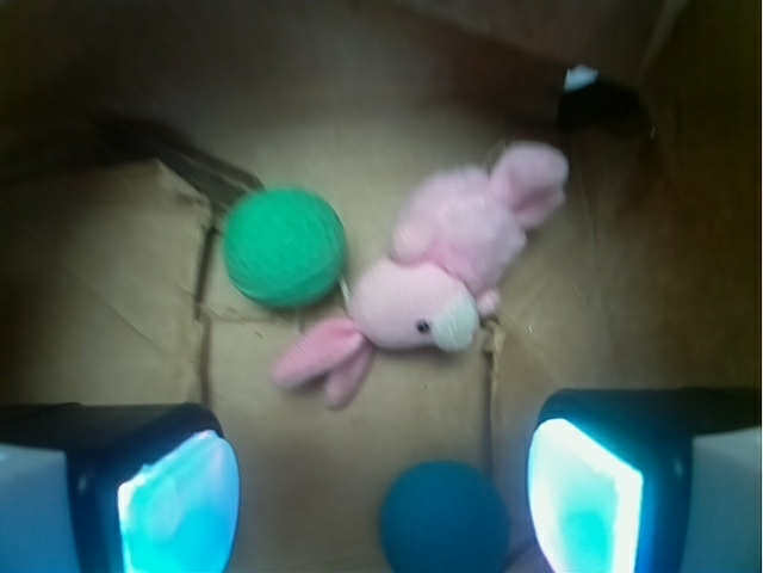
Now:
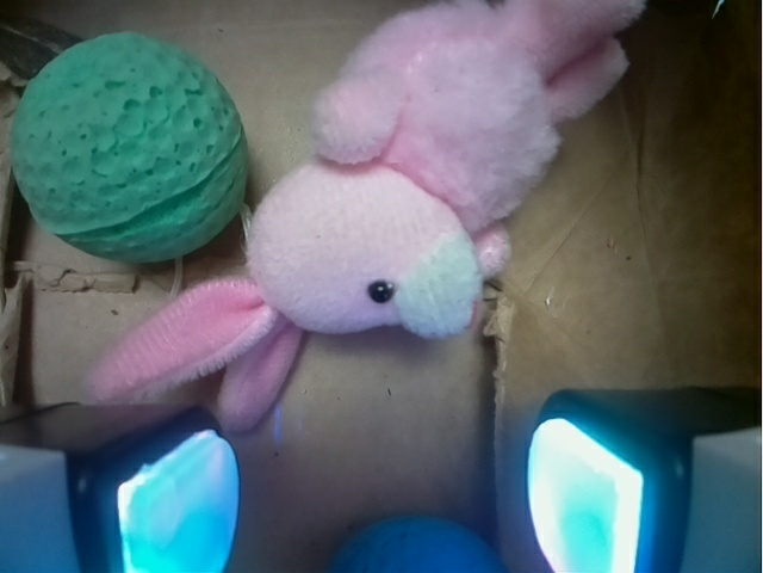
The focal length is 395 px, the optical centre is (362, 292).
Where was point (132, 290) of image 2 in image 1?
[270, 322]
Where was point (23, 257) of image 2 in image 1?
[201, 300]
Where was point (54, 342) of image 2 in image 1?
[223, 353]
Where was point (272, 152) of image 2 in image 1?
[353, 236]
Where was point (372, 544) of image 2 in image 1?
[417, 472]
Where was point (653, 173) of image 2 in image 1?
[605, 243]
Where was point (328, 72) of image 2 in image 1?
[387, 183]
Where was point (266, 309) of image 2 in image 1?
[358, 335]
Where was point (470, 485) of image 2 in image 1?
[478, 446]
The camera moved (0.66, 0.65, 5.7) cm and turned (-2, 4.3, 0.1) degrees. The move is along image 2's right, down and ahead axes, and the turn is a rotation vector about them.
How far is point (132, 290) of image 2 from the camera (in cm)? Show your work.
In image 1: (270, 322)
Lens distortion: small
Corrected for the turn = (270, 322) rotated by (2, -4.3, -0.1) degrees = (238, 309)
Parallax in x = 238 − 132 = 106 px
Pixels from centre = 238 − 362 = -124 px
Depth = (focal length × move right − pixels from centre × move ahead) ÷ parallax = (395 × 0.66 − (-124) × 5.7) ÷ 106 = (260.7 − (-706.8)) ÷ 106 = 967.5 ÷ 106 = 9.1 cm
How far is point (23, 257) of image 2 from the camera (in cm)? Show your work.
In image 1: (201, 300)
Lens distortion: too large to triangulate
Depth by eye ≈ 8.1 cm
